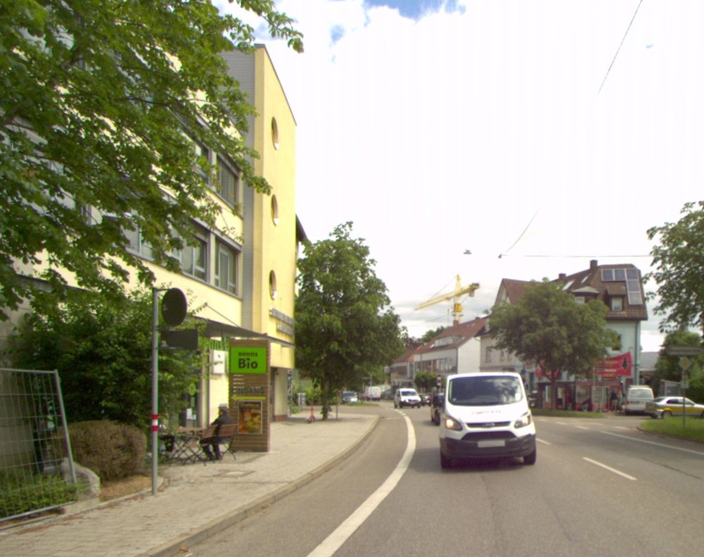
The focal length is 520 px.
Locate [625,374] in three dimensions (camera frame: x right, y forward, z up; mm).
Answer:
(21455, 37297, -7013)

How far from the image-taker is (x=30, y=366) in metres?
10.4

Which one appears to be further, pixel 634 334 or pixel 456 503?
pixel 634 334

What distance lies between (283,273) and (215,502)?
17676 mm

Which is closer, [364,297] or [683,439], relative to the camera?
[683,439]

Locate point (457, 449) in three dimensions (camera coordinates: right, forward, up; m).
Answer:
(1.97, 9.39, -3.17)

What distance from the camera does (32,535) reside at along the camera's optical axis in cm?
699

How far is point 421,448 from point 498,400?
15.6 ft

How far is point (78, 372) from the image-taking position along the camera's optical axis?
10280 millimetres

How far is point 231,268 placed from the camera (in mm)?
22796

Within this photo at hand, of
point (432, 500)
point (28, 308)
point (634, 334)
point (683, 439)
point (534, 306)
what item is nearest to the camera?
point (432, 500)

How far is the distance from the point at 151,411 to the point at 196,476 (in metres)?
1.65

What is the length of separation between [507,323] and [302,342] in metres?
13.1

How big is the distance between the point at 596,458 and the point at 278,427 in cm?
1606

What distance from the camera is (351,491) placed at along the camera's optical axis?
8977 mm

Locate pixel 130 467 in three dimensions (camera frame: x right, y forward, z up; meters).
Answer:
(-3.71, 9.77, -3.29)

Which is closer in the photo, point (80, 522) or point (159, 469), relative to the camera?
point (80, 522)

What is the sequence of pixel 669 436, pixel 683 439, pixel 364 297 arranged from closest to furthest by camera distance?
pixel 683 439 < pixel 669 436 < pixel 364 297

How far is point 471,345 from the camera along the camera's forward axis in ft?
212

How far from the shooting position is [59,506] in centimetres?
759

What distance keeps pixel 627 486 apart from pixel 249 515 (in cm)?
604

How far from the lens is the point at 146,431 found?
10.7 metres

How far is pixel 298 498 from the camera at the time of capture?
346 inches
